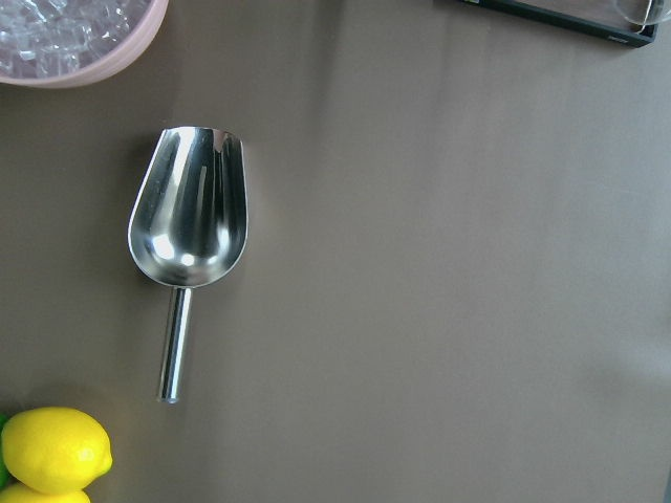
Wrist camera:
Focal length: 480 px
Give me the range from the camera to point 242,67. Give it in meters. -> 0.444 m
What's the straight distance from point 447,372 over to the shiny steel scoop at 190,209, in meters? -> 0.284 m
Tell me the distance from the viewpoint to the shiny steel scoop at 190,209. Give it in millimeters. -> 424 mm
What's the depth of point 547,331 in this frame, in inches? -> 18.6 in
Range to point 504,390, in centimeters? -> 47.1 cm
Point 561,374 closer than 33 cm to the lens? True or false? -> False
